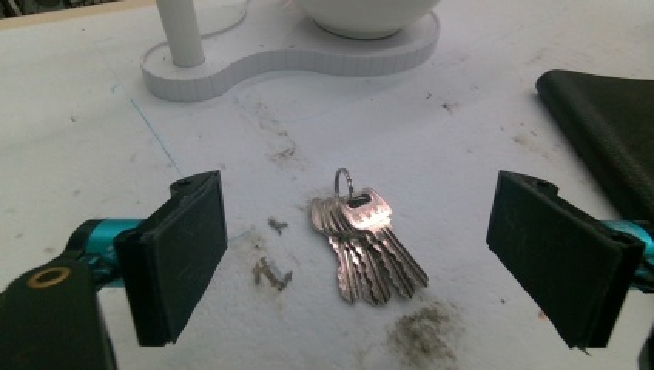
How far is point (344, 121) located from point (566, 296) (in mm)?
157

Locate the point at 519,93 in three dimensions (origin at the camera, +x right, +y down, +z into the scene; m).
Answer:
(0.143, -0.069, 0.249)

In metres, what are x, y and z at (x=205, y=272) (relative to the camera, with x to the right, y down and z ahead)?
(-0.032, 0.023, 0.088)

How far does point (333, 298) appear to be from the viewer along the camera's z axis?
5.31 inches

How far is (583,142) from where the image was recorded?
19.8 centimetres

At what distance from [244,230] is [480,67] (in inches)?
9.15

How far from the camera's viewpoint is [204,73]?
20.9 cm

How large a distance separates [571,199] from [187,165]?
20.8 cm

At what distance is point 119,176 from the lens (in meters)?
0.167

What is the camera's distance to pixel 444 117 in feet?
0.725

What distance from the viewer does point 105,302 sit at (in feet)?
0.367

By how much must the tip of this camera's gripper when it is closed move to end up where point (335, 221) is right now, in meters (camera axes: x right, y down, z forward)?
(-0.006, 0.009, 0.043)

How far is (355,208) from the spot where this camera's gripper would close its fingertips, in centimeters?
4.6

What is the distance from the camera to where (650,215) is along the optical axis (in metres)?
0.161

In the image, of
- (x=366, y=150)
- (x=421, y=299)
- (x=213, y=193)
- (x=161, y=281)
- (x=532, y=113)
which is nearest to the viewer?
(x=161, y=281)

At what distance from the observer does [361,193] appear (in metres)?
0.165

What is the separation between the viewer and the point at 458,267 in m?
0.149

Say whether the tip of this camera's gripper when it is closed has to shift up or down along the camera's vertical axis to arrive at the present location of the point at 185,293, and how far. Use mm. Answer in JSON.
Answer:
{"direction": "down", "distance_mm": 17}

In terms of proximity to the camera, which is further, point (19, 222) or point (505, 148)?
point (505, 148)

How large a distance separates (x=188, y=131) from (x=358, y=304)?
5.29 inches

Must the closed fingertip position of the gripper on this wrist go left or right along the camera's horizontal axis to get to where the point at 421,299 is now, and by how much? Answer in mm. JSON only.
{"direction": "right", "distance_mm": 29}

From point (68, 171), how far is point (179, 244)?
13.5 centimetres

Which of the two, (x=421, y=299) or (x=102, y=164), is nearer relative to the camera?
(x=421, y=299)

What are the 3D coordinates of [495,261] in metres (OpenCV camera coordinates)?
(0.077, 0.035, 0.152)

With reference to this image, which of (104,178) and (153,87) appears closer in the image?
(104,178)

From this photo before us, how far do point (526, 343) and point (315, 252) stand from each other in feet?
0.299

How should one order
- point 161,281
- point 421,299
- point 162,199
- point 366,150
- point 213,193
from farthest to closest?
point 366,150 → point 162,199 → point 421,299 → point 213,193 → point 161,281
